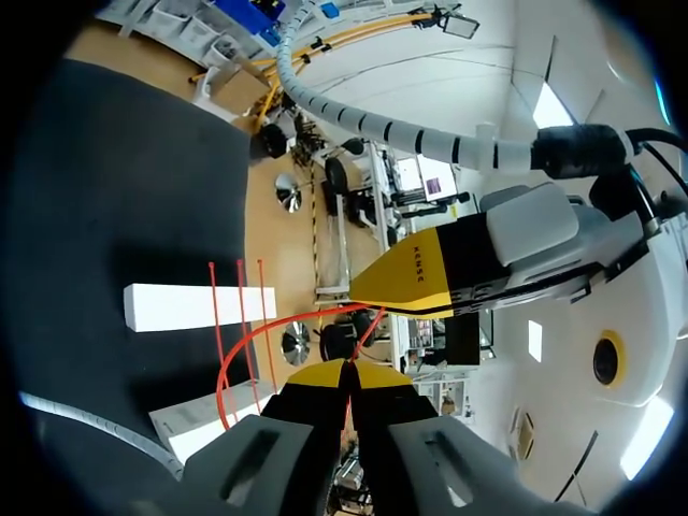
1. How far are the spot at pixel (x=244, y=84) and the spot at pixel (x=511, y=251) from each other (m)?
The distance is about 1.483m.
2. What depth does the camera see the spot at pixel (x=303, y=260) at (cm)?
It's roughly 204.7cm from the lens.
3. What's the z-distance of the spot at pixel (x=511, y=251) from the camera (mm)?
62mm or so.
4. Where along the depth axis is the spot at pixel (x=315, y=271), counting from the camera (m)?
About 2.206m from the camera.
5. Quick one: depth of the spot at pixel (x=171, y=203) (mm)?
Around 329mm.
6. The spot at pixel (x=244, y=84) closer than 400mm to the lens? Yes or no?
no
